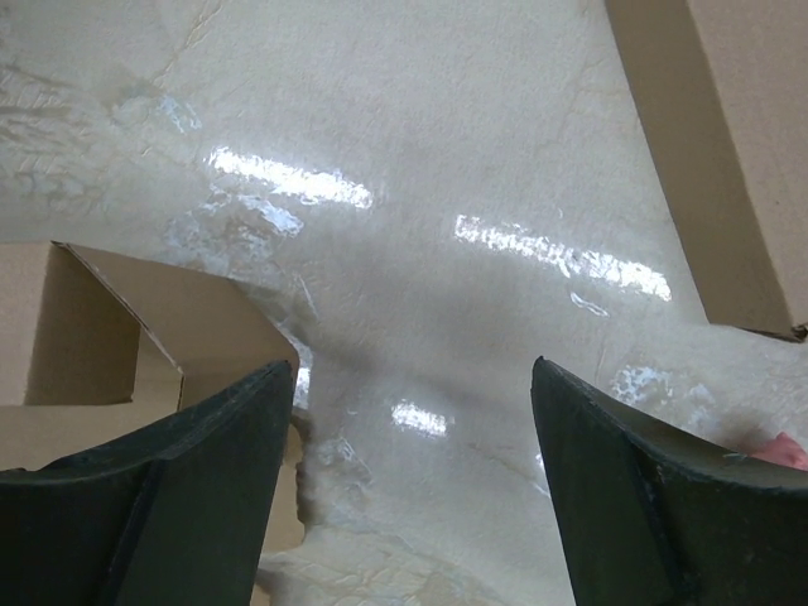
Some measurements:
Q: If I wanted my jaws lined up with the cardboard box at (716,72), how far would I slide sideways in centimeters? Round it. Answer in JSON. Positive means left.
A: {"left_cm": -10}
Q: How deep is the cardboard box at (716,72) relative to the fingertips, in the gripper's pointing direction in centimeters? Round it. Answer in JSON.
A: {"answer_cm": 7}
